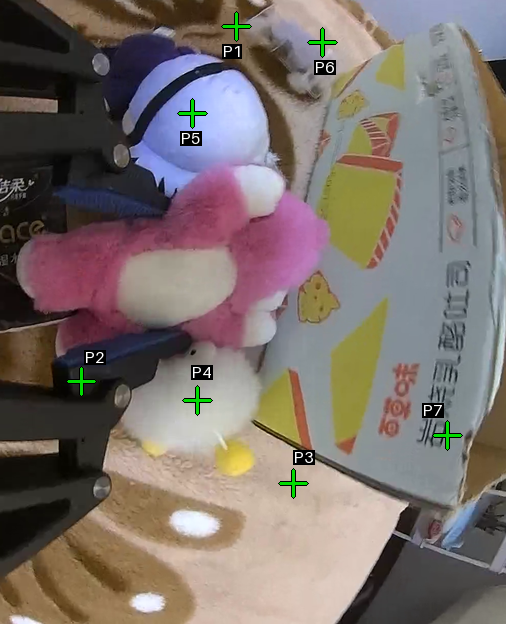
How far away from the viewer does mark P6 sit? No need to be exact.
184 mm
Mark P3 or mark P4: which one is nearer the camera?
mark P4
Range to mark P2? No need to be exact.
68 mm
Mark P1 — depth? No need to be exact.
147 mm
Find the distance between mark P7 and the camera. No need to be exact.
71 mm
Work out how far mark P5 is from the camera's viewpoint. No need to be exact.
102 mm
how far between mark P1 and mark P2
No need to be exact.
224 mm
